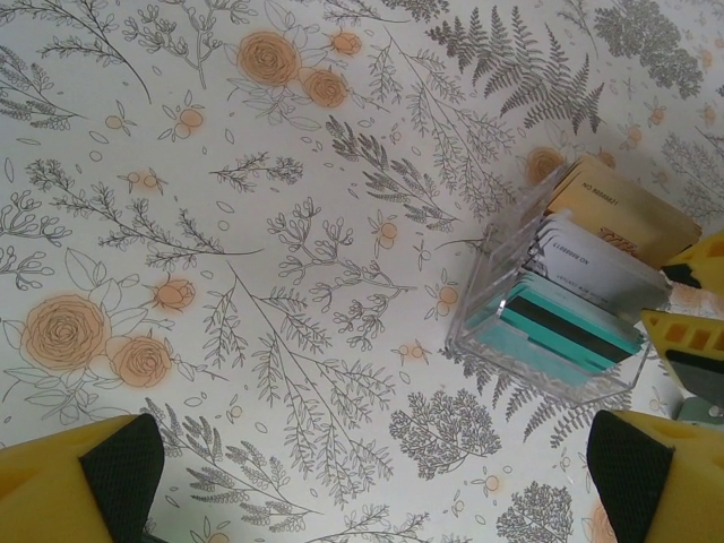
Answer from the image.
1. Of the point at column 647, row 492 and the holder at column 475, row 322, which lies nearer to the camera?
point at column 647, row 492
2. Determine whether the point at column 104, row 75 is positioned at a distance of less than 10 cm from the camera. Reply YES or NO.
NO.
3. The point at column 520, row 407 — depth? In cm, please.
29
4. The point at column 54, row 284 and the point at column 274, row 37: which is further from the camera?
point at column 274, row 37
5. Give me the range from the camera to the point at column 101, row 316. In cm, please.
23
6. Is the point at column 485, row 320 more distant from the camera than 12 cm? Reply YES or NO.
YES.
7. How far is the point at column 54, row 284 located from the holder at column 475, row 322? In cm, please.
23
